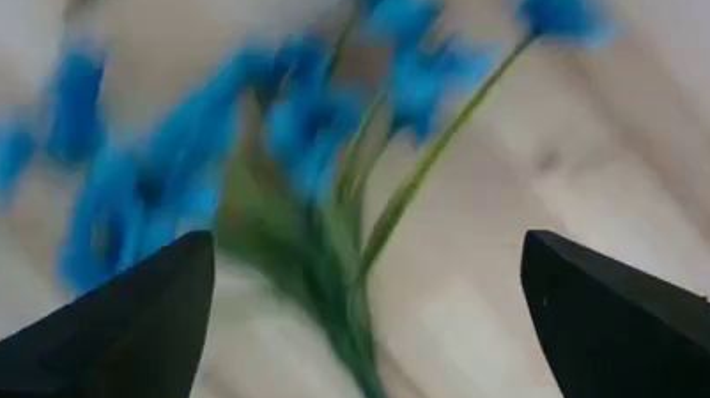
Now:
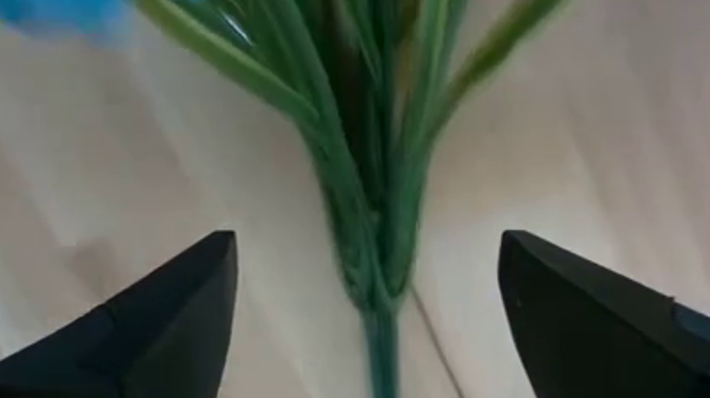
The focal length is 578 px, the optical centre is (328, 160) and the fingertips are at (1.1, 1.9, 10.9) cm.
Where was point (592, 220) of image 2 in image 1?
[477, 303]
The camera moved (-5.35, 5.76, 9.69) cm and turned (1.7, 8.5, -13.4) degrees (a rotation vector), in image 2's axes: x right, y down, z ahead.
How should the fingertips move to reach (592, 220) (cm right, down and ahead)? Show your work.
In image 1: (477, 303)
Lens distortion: small
With the camera's turn undone = (477, 303) rotated by (-1.7, -8.5, 13.4) degrees = (352, 338)
Parallax in x = 352 - 592 = -240 px
Pixels from centre = 352 - 328 = 24 px
Depth = (focal length * move right - pixels from centre * move ahead) / parallax = (578 * (-5.35) - 24 * 9.69) / (-240) = (-3092.3 - 232.56) / (-240) = -3324.86 / (-240) = 13.9 cm
Right of the camera = (x - centre x) * depth / focal length = (592 - 328) * 13.9 / 578 = 6.3 cm
Down from the camera = (y - centre y) * depth / focal length = (220 - 160) * 13.9 / 578 = 1.4 cm
Offset = (right, down, depth) - fingertips = (6.3, 1.4, 13.9) - (1.1, 1.9, 10.9) = (5.2, -0.5, 3.0) cm
Between the fingers? no
